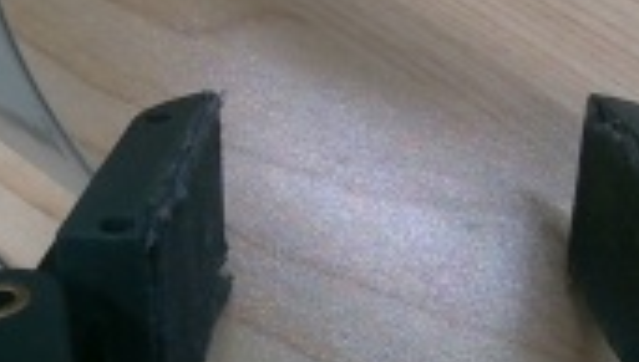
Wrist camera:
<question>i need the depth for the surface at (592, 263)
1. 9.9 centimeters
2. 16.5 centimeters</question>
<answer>1</answer>
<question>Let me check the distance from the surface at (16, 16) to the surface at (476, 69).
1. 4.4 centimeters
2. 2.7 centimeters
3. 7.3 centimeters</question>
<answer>3</answer>
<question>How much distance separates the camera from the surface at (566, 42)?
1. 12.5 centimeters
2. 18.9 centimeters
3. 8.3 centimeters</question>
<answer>1</answer>
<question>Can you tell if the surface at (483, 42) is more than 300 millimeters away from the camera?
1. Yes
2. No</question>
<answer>2</answer>
